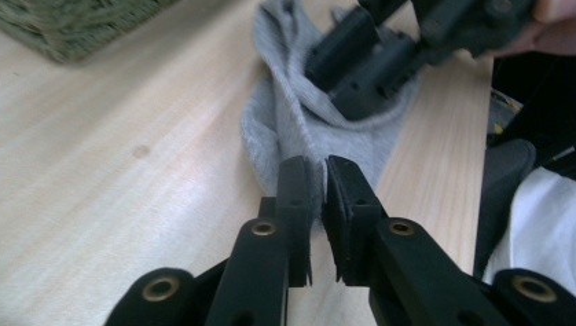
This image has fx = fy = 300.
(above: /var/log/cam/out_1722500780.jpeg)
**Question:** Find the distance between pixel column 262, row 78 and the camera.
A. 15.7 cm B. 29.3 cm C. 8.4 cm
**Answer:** A.

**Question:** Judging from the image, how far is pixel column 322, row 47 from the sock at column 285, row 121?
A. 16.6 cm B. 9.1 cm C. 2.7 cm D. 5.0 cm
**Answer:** D.

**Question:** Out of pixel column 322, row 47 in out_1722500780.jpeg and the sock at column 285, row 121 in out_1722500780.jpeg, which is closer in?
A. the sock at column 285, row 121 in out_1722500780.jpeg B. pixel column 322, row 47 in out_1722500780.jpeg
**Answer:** A.

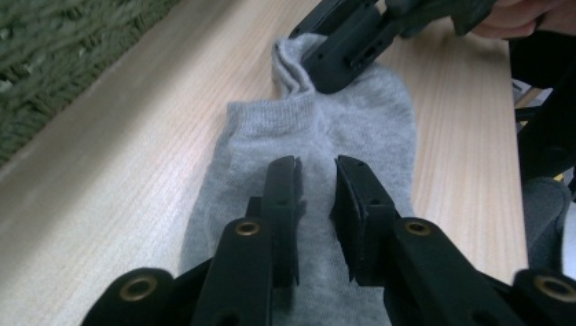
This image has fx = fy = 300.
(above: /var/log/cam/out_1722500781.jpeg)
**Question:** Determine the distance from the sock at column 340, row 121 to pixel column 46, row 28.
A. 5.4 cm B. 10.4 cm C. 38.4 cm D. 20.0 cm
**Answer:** B.

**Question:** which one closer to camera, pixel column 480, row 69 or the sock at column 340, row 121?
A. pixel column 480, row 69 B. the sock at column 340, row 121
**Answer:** B.

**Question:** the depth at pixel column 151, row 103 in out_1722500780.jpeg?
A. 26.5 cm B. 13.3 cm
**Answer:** B.

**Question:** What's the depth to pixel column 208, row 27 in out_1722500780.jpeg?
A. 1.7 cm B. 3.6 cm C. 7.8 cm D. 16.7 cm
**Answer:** D.

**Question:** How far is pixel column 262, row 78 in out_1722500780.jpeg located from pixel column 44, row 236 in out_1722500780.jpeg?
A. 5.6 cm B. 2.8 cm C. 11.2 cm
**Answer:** C.

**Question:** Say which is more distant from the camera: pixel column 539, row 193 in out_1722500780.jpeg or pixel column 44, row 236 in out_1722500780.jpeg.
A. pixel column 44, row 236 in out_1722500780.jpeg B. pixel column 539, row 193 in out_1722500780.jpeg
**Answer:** B.

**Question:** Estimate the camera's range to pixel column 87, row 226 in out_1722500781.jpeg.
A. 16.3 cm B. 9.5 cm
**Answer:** B.

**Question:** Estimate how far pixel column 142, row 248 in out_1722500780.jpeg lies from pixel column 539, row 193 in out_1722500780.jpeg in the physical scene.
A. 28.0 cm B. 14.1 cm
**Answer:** A.

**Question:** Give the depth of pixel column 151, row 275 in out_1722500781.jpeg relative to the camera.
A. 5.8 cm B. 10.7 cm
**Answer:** A.

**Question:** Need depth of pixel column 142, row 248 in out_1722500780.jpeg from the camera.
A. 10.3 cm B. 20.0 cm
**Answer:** A.

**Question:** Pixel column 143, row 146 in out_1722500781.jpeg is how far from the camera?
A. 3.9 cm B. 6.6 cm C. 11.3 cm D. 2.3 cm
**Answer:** C.

